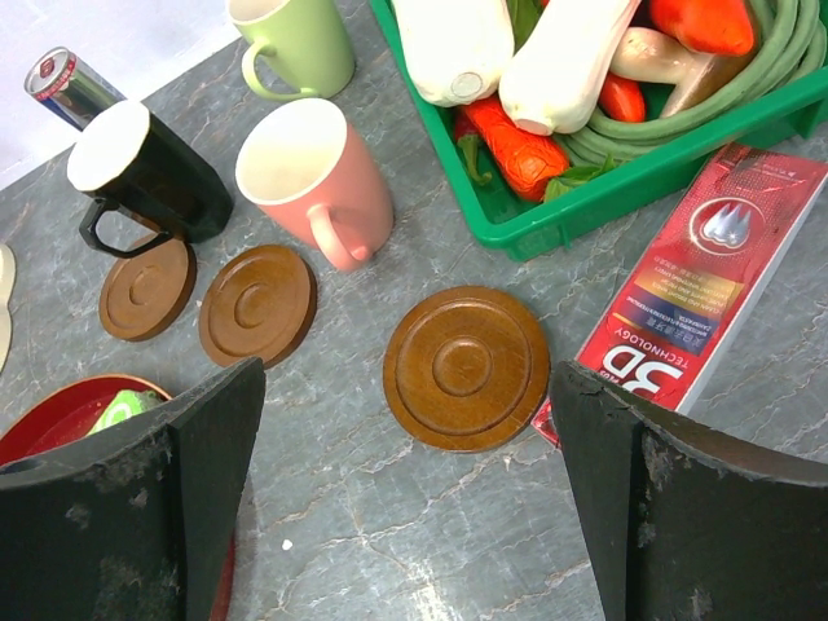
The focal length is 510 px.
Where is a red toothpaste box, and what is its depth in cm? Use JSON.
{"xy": [660, 342], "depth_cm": 25.8}
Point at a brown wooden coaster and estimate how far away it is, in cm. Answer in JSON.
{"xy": [467, 356], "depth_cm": 32.8}
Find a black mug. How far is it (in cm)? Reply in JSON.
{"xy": [139, 171], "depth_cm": 37.9}
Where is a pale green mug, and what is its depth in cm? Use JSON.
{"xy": [300, 35], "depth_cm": 41.6}
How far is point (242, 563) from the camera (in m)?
0.342
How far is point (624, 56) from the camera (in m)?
0.305
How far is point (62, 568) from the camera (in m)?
0.064
